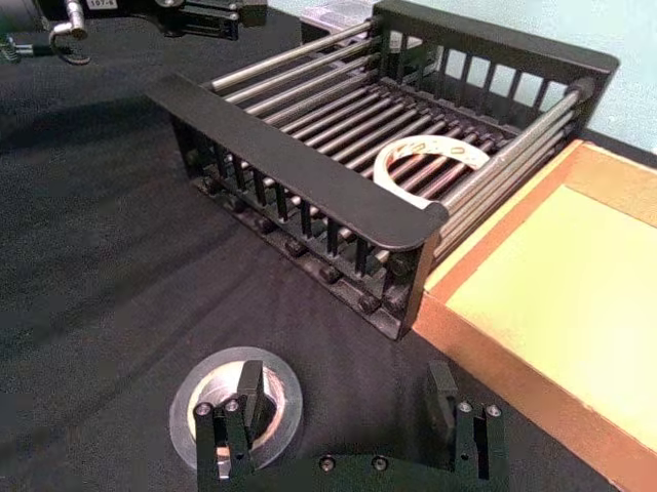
How distant is the spot at pixel (404,341) from the spot at pixel (528,293) in centimetres? 8.8 cm
Give me the range from the camera to the spot at pixel (498,371). In centimetres, please. 19.8 cm
The spot at pixel (528,293) or the spot at pixel (108,205): which one is nearer the camera? the spot at pixel (528,293)
Is the spot at pixel (155,251) nearer the camera than the spot at pixel (149,329) is? Reply YES or NO. NO
Need depth of the spot at pixel (316,156) from the camera. In centimetres, please. 20.6 cm
Let me check the distance from the spot at pixel (108,205) to the spot at pixel (316,156). In centimetres, please. 19.9 cm
